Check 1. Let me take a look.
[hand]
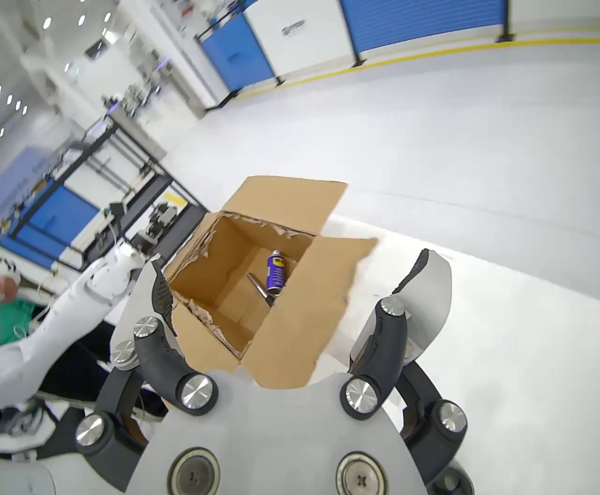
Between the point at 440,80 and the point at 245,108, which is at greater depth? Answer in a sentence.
Checking the point at 440,80 against the point at 245,108, the farther from the camera turns out to be the point at 245,108.

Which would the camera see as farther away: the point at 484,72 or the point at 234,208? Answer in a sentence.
Given the point at 484,72 and the point at 234,208, the farther one from the lens is the point at 484,72.

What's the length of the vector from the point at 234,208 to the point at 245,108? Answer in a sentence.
The distance of the point at 234,208 from the point at 245,108 is about 3.77 metres.

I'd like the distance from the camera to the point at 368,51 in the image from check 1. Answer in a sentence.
Relative to the camera, the point at 368,51 in the image from check 1 sits at a depth of 2.51 metres.

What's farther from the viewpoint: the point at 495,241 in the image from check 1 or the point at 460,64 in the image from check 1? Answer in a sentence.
Of the point at 495,241 in the image from check 1 and the point at 460,64 in the image from check 1, the more remote from the camera is the point at 460,64 in the image from check 1.

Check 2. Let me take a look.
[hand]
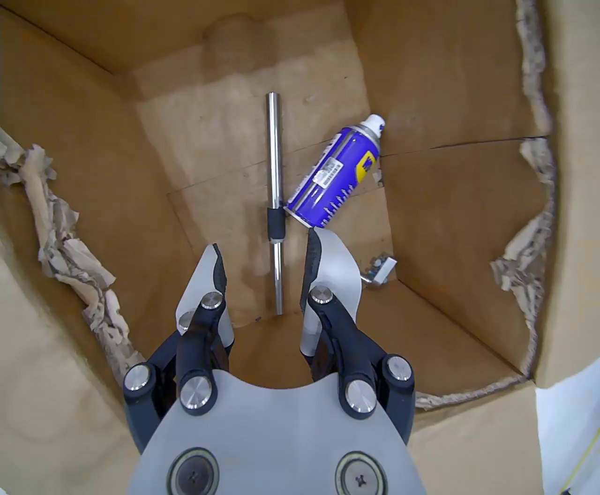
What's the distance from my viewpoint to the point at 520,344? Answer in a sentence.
The estimated depth of the point at 520,344 from the camera is 0.13 metres.

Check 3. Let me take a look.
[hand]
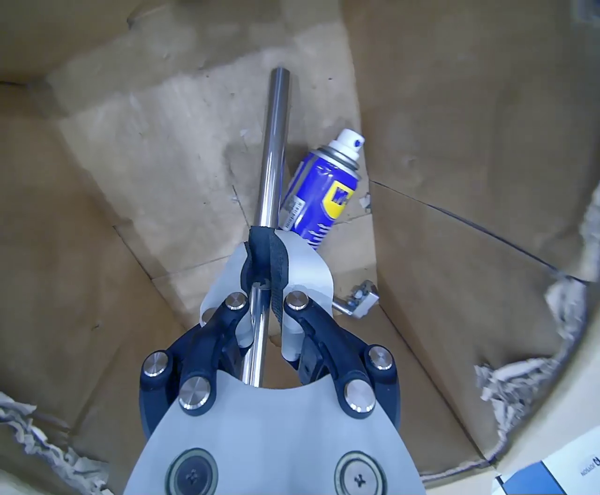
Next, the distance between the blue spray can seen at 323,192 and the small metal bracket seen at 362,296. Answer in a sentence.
Going straight from the blue spray can seen at 323,192 to the small metal bracket seen at 362,296 covers 0.13 metres.

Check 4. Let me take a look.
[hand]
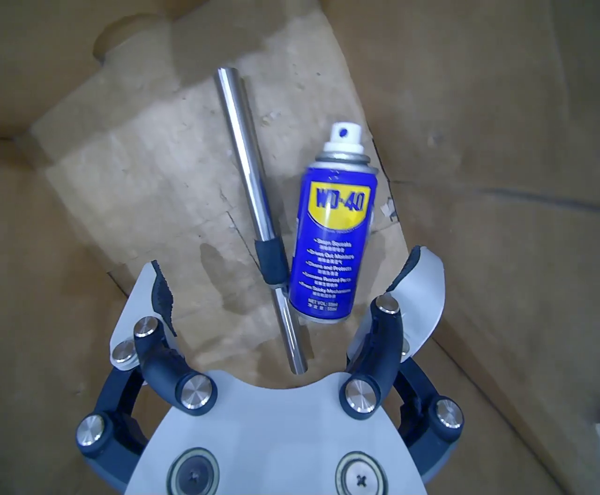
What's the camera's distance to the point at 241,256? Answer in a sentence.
Along the camera's viewing axis, the point at 241,256 is 0.18 metres out.

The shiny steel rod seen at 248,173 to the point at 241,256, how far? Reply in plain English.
Straight-line distance, the shiny steel rod seen at 248,173 to the point at 241,256: 0.07 metres.

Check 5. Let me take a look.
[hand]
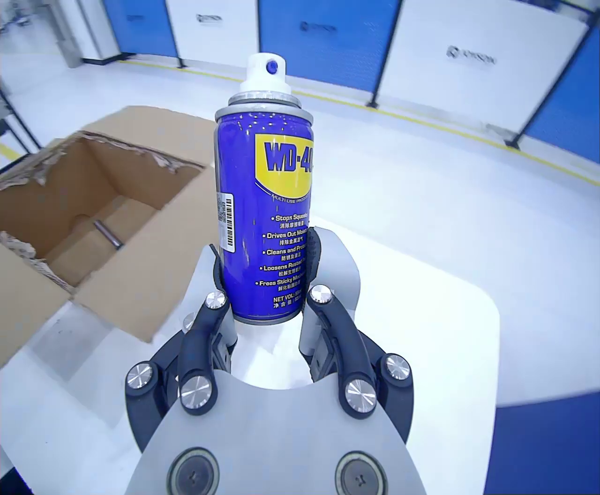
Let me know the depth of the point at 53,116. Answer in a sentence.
The point at 53,116 lies at roughly 2.17 metres from the camera.

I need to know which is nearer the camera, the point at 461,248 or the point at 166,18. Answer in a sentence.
Looking at the point at 461,248 and the point at 166,18, the camera sits closer to the point at 461,248.

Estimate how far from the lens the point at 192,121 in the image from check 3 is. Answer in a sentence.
The picture puts the point at 192,121 in the image from check 3 at a depth of 0.16 metres.

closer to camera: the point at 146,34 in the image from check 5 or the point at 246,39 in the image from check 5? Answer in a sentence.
Of the two, the point at 146,34 in the image from check 5 and the point at 246,39 in the image from check 5, the one nearest the camera is the point at 246,39 in the image from check 5.

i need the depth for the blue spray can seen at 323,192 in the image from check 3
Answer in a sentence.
From the look of it, the blue spray can seen at 323,192 in the image from check 3 is 0.15 metres from the camera.

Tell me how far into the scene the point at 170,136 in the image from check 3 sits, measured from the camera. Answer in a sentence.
Relative to the camera, the point at 170,136 in the image from check 3 sits at a depth of 0.17 metres.

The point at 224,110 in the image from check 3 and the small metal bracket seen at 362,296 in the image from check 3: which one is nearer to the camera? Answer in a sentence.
Out of the point at 224,110 in the image from check 3 and the small metal bracket seen at 362,296 in the image from check 3, closest to the camera is the point at 224,110 in the image from check 3.

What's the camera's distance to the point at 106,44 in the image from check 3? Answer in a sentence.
The point at 106,44 in the image from check 3 has a depth from the camera of 0.14 metres.

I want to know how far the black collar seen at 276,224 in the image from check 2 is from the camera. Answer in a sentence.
From where the picture was taken, the black collar seen at 276,224 in the image from check 2 is about 0.23 metres away.

